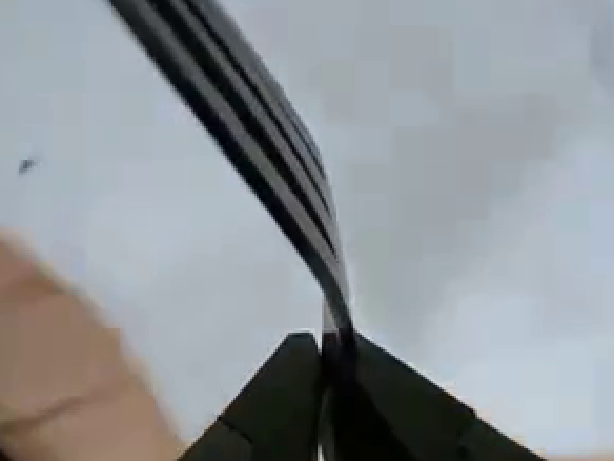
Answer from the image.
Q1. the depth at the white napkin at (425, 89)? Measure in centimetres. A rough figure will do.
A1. 15

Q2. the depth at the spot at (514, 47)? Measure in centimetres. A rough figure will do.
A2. 15

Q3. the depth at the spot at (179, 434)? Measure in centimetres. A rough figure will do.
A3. 22

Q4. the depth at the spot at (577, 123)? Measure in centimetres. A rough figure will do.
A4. 16

